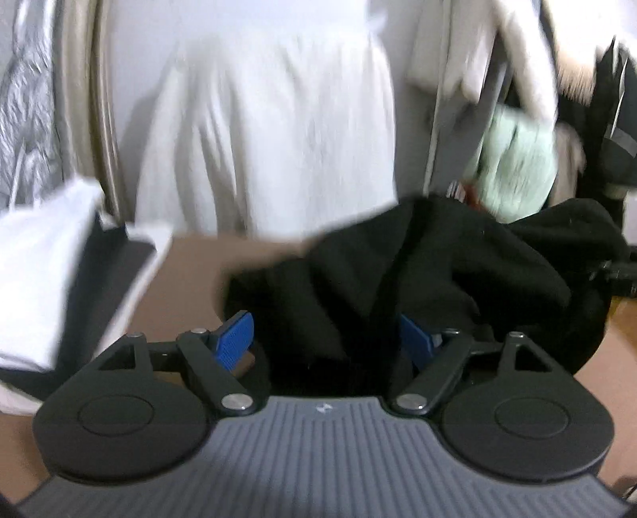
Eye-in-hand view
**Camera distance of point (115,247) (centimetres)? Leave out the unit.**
43.4

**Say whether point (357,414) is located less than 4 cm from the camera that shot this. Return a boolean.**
false

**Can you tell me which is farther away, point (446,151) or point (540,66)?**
point (446,151)

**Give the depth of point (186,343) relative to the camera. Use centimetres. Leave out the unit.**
8.9

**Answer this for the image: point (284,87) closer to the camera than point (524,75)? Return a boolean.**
false

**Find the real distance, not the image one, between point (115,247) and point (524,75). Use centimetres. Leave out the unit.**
102.7

